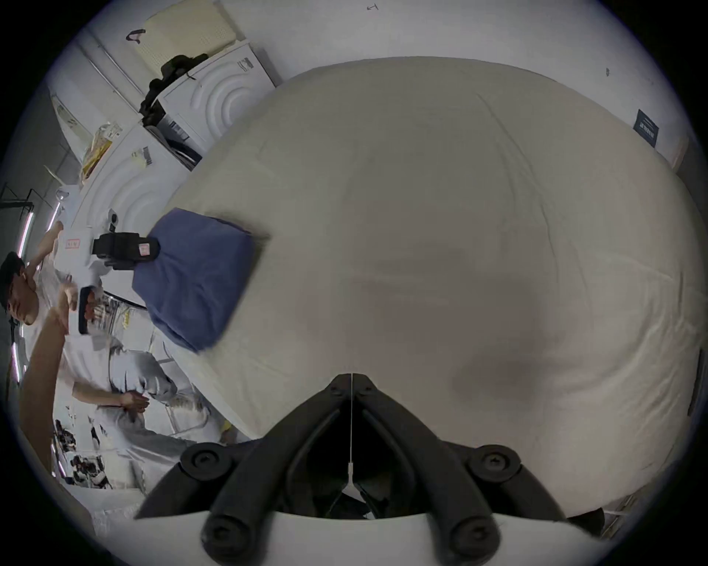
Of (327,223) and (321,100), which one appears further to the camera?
(321,100)

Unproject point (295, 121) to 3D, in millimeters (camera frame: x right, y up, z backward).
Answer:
(-127, 356, -357)

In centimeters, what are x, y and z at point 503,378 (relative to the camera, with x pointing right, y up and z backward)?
(11.7, -7.4, -12.6)

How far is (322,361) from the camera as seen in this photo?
176 millimetres

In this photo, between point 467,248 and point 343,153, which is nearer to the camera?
point 467,248

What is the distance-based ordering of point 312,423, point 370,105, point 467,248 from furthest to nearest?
point 370,105 → point 467,248 → point 312,423

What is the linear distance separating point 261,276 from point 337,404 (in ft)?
0.637

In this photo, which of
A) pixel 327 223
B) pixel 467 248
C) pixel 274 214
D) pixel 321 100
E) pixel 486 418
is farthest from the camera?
pixel 321 100

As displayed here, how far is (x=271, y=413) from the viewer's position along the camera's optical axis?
178mm

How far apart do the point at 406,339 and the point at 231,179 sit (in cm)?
42.9

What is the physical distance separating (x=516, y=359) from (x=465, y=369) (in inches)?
1.76

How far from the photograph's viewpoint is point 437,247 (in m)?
0.177

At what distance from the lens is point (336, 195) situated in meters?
0.232

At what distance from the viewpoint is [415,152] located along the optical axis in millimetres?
220

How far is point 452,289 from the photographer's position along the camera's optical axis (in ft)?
0.530

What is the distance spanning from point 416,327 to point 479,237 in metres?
0.101

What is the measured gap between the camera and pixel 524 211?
0.516 ft

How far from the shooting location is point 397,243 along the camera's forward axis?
189 mm

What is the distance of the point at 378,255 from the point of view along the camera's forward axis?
7.53 inches

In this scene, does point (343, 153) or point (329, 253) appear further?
point (343, 153)

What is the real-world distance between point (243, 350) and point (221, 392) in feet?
0.249

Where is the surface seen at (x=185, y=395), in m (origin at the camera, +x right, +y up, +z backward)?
(-0.834, -0.554, -0.716)

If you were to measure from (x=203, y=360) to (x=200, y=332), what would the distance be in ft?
0.138
